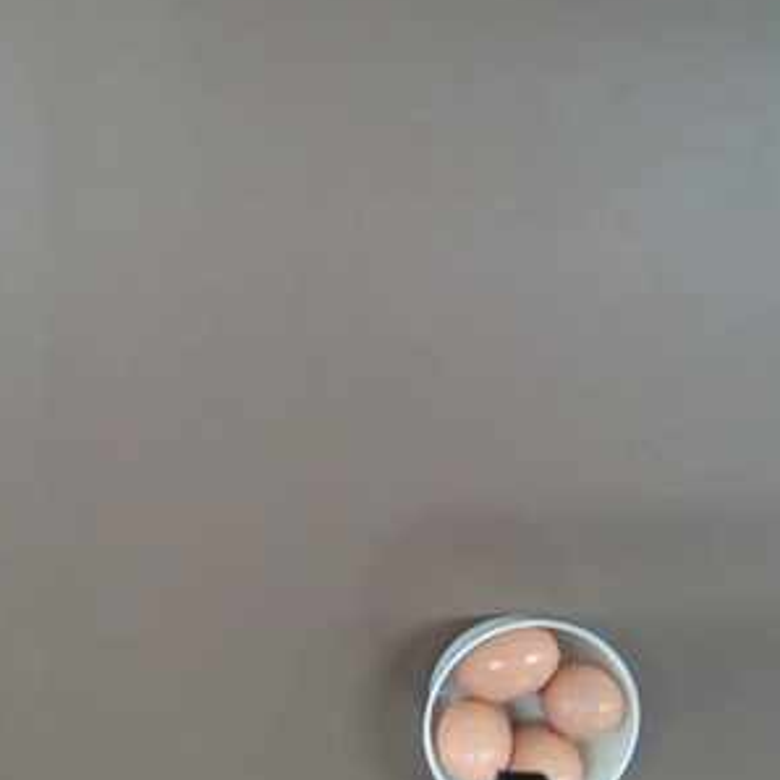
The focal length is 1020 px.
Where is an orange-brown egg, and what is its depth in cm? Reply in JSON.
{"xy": [582, 694], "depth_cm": 55.4}
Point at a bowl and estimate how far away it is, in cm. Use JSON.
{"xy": [611, 752], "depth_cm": 56.6}
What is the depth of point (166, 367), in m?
0.564
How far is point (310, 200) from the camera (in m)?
0.555
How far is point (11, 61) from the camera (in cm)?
53.8
